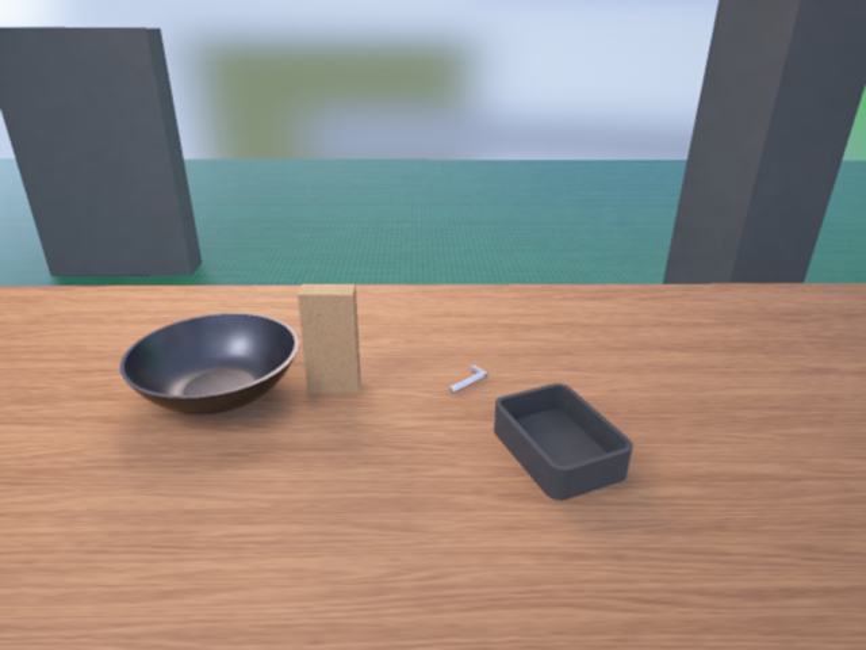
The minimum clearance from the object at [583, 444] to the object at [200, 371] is 0.174m.
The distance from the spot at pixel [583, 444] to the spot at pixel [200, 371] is 0.348m.
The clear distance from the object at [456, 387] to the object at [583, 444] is 0.056m.
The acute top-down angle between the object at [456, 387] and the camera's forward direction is 48°.
